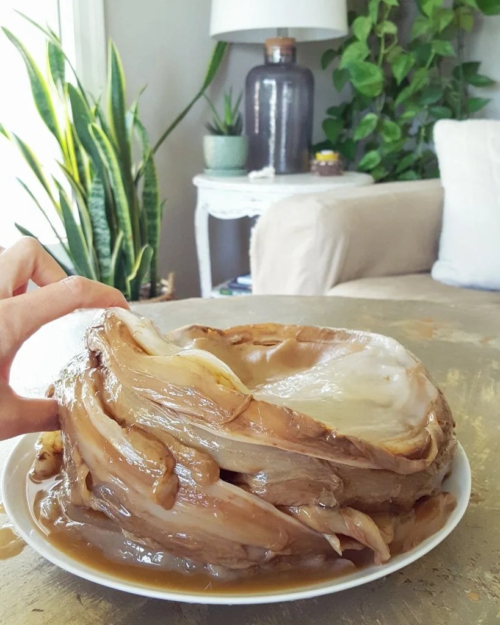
Let's figure out how wide the sofa armrest is.
~0.2 metres.

With the gripper opened to 0.2 metres, will the teal ceramic pot fit between the fingers? True or false?
True.

How far does the white side table at pixel column 251, row 202 lie from the point of view of this shot?
~2.4 metres.

